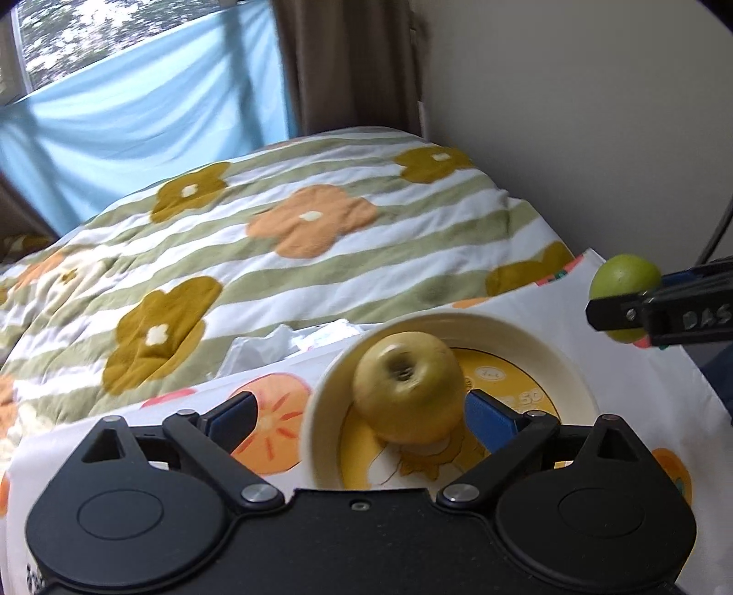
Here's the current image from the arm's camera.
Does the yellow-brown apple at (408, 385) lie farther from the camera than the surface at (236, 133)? Nope.
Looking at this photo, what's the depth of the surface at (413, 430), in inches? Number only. 7.6
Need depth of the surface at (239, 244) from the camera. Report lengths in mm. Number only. 699
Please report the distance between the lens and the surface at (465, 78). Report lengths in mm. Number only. 883
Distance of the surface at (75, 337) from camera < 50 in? Yep.
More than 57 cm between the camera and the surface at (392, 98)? Yep.
